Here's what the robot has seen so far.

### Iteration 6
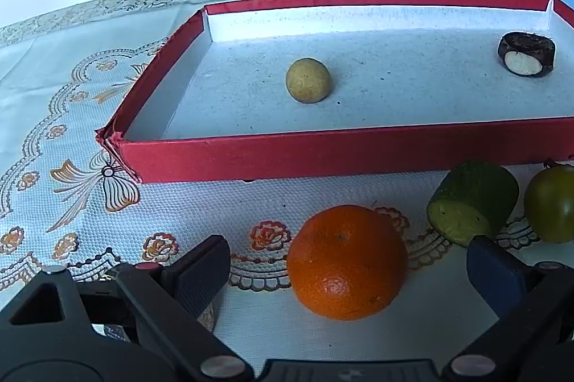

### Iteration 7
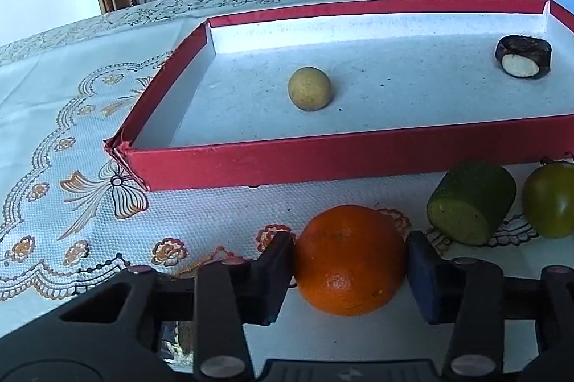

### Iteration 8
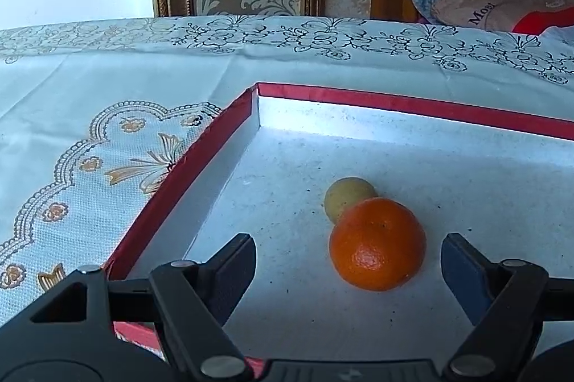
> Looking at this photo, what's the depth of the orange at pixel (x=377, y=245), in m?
0.178 m
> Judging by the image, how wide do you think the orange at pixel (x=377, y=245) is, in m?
0.043 m
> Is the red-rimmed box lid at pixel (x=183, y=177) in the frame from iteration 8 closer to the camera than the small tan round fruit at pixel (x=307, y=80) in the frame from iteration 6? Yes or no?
yes
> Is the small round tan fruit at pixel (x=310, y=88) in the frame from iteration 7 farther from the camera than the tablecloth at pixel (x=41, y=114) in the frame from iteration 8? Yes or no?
no
